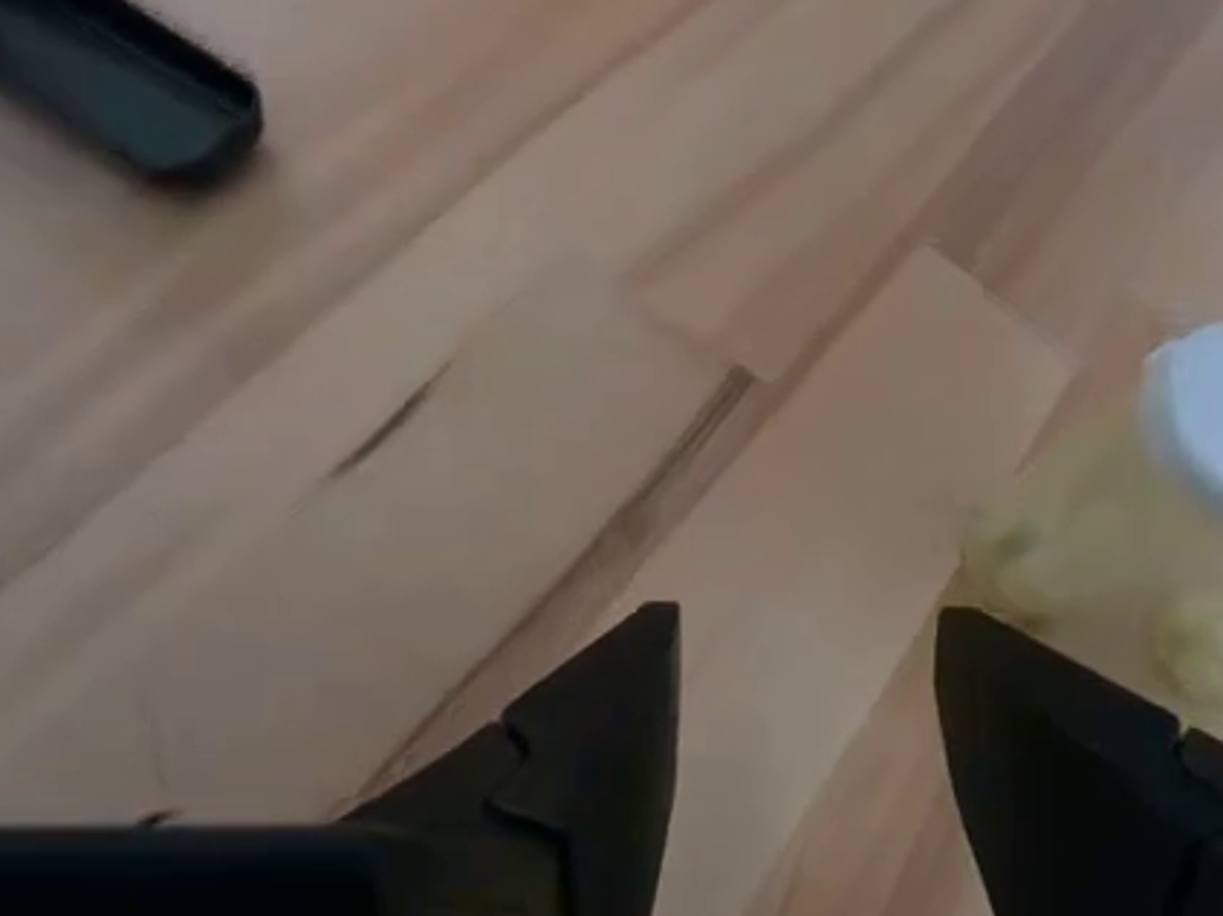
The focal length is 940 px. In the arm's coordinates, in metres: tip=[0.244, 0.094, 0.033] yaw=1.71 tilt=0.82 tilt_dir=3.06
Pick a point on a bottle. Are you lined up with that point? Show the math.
Bottle: pixel (1212, 458)
Spot straight below the gripper: (737, 734)
Error right in the image ≈ 0.045 m
Error up in the image ≈ 0.022 m
Image right, in the arm's axes = (cos(yaw), sin(yaw)) = (cos(1.71), sin(1.71)) = (-0.139, 0.990)
Image up, in the arm's axes = (-sin(yaw), cos(yaw)) = (-0.990, -0.139)
Move = error right × image right + error up × image up = 0.045 × (-0.139, 0.990) + 0.022 × (-0.990, -0.139) = (-0.028, 0.041) m
Goal = tip + move = (0.244, 0.094) + (-0.028, 0.041) = (0.216, 0.135) m
Length of the move = √((-0.028)² + 0.041²) = 0.050 m
Lined up (within 0.02 m)? 0.050 ≥ 0.02, so no
